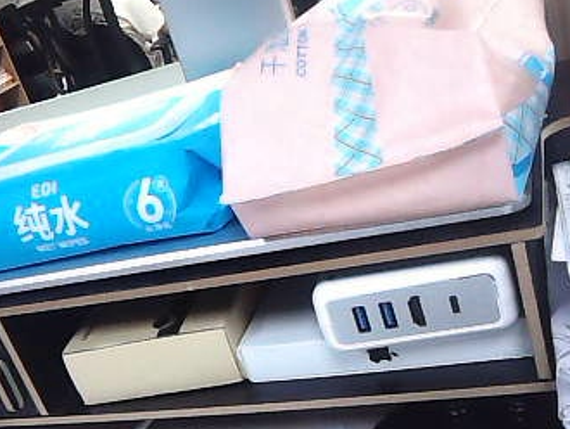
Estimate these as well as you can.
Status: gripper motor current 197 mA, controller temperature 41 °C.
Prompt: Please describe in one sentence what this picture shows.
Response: The picture shows a shelf unit with two soft packages resting on top and several boxes and a white device with ports in the compartment below.

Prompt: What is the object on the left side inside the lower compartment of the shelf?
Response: A cream-coloured box

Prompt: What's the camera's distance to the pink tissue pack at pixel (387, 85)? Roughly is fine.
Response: It's about 292 mm away.

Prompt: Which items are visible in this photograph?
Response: A blue wipes pack, a pink tissue pack, a cream box, a white box and a white device with ports are visible on a shelf unit.

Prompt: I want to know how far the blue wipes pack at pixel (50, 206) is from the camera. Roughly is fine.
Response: That's 350 mm.

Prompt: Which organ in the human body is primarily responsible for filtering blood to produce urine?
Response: The kidney

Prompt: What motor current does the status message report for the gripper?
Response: The reported gripper motor current is 197 mA.

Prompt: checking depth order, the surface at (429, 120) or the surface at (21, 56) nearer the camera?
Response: Closer: the surface at (429, 120)

